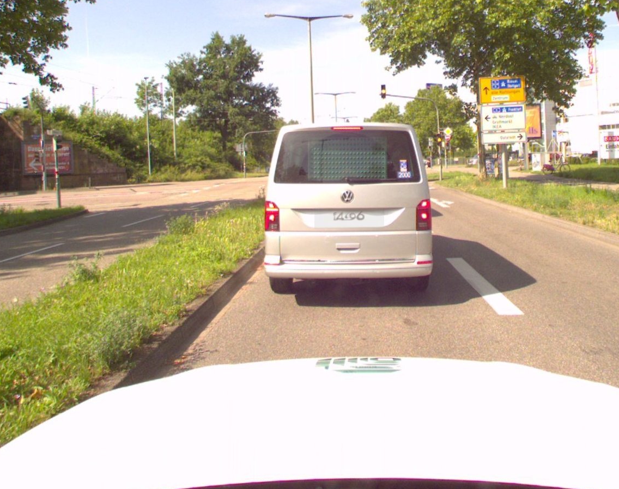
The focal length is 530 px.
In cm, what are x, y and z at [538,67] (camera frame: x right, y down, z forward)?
(1009, -759, 2159)

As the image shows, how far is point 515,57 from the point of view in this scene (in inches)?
929

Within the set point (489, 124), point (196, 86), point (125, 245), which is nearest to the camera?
point (125, 245)

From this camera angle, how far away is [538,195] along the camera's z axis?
17.4 m

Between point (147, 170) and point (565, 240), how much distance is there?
49.1m

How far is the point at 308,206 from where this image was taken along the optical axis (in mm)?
5526

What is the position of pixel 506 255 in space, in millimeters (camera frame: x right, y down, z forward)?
(3111, 162, 8215)

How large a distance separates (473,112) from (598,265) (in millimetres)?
20323

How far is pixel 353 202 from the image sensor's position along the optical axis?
18.8 ft

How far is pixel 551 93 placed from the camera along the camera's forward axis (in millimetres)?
22088

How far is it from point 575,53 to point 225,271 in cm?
2340

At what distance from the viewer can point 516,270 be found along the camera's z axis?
23.2 feet

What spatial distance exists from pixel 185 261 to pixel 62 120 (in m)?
50.5

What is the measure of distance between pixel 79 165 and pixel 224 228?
4460 centimetres

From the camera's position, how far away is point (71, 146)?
158ft

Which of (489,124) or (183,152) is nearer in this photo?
(489,124)

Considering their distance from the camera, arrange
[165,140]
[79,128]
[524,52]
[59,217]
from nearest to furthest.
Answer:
[59,217], [524,52], [79,128], [165,140]

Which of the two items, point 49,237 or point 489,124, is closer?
point 49,237

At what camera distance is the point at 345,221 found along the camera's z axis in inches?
229

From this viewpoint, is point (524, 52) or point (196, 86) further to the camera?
point (196, 86)

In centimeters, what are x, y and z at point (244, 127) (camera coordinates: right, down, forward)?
(-902, -1654, 7450)

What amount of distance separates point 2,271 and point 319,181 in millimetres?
6247

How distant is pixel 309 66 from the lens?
100 ft
